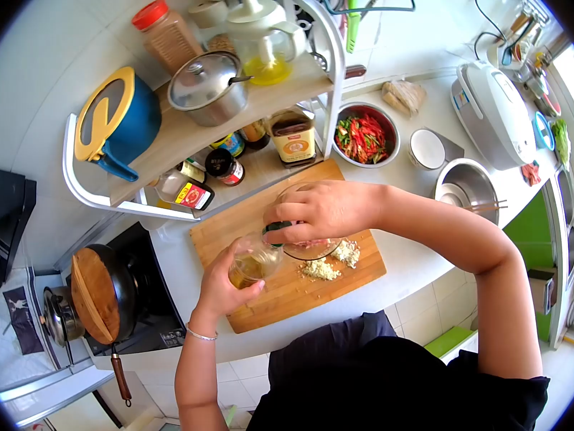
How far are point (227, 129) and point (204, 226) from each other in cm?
35.8

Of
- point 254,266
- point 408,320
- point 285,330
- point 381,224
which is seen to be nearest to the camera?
point 381,224

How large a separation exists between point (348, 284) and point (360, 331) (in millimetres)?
147

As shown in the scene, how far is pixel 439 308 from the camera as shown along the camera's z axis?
3.830ft

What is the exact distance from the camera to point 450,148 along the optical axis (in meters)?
0.51

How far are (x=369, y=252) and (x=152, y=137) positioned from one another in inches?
20.13

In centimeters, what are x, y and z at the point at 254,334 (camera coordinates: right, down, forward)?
(-8.7, 31.5, 52.2)

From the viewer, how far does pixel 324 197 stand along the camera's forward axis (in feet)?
0.81

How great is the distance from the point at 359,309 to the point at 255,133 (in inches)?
19.89

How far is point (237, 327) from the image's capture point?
1.741ft

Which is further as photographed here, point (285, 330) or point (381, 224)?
point (285, 330)

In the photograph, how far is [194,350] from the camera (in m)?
0.29

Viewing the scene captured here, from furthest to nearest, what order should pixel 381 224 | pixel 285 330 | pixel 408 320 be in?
pixel 408 320, pixel 285 330, pixel 381 224

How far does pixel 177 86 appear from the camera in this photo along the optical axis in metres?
0.20

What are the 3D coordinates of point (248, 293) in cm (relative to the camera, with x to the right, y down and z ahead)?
(-6.0, 11.9, 32.1)

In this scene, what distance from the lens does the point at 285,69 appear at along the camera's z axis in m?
0.25

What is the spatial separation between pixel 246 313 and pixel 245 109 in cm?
47.8

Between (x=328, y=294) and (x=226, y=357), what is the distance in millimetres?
358

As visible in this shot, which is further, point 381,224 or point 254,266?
point 254,266

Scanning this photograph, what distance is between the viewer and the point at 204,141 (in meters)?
0.26

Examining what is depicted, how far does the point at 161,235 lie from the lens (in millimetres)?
495

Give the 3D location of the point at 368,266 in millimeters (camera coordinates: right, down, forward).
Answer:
(200, 124, 508)
